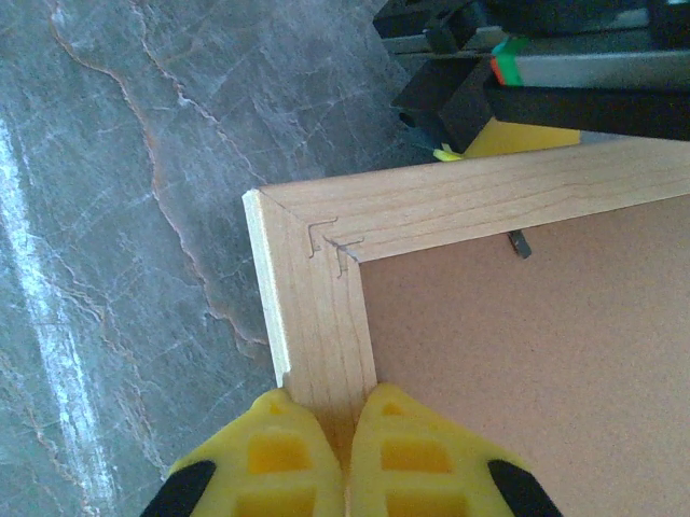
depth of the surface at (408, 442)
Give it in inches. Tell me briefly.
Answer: The surface at (408, 442) is at a depth of 2.8 inches.
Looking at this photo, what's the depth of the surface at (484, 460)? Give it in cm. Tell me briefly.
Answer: The range from the camera to the surface at (484, 460) is 6.4 centimeters.
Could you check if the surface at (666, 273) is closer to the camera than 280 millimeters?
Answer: Yes.
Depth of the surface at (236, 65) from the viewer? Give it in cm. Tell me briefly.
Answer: The surface at (236, 65) has a depth from the camera of 13.6 centimeters.
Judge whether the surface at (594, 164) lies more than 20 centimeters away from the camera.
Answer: No.
